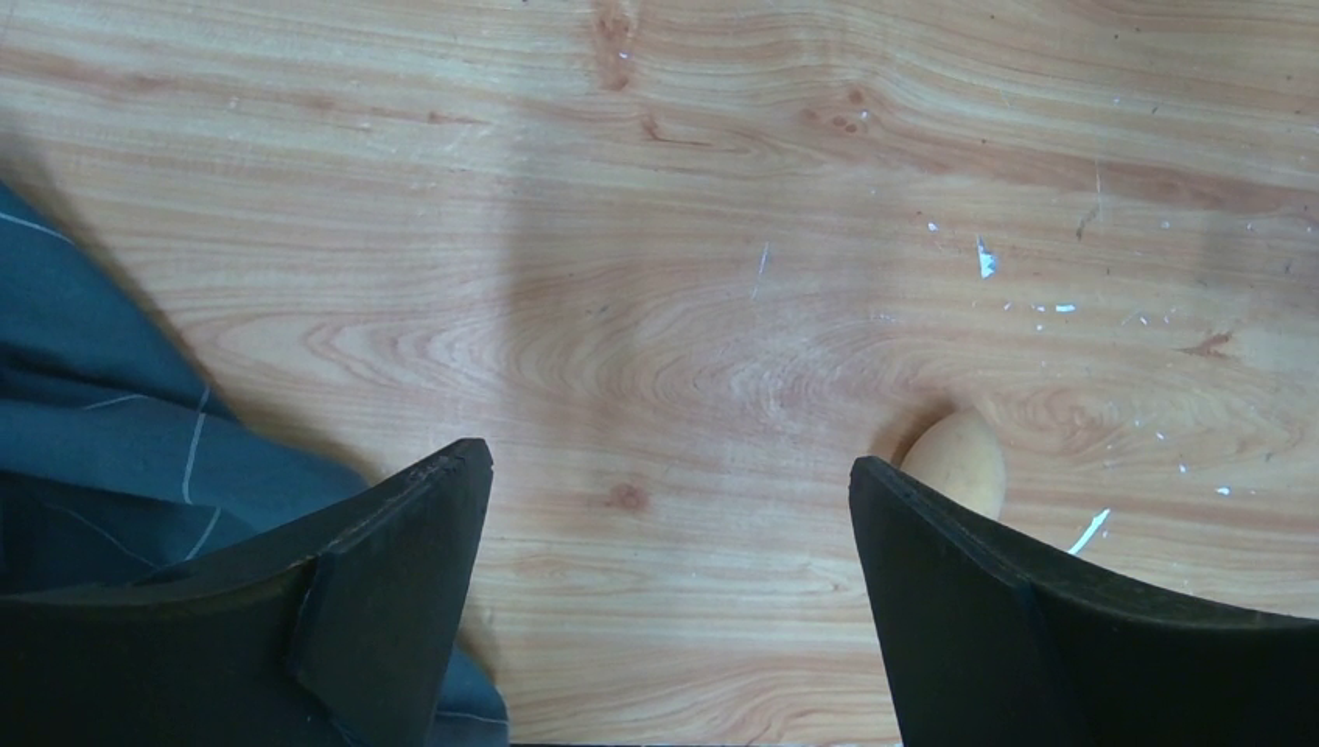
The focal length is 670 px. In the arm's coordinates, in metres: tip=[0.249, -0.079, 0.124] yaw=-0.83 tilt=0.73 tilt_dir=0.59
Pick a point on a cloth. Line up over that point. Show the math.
Cloth: at (143, 483)
Going straight down, the gripper lands at: (631, 383)
Offset right in the image ≈ -0.158 m
Offset up in the image ≈ -0.026 m
Image right, in the arm's axes = (cos(yaw), sin(yaw)) = (cos(-0.83), sin(-0.83)) = (0.675, -0.738)
Image up, in the arm's axes = (-sin(yaw), cos(yaw)) = (0.738, 0.675)
Move = offset right × image right + offset up × image up = -0.158 × (0.675, -0.738) + (-0.026) × (0.738, 0.675) = (-0.126, 0.099) m
Goal = tip + move = (0.249, -0.079) + (-0.126, 0.099) = (0.123, 0.020) m
Distance to move = √((-0.126)² + 0.099²) = 0.160 m
Lined up before moving (within 0.02 m)? 0.160 ≥ 0.02, so no
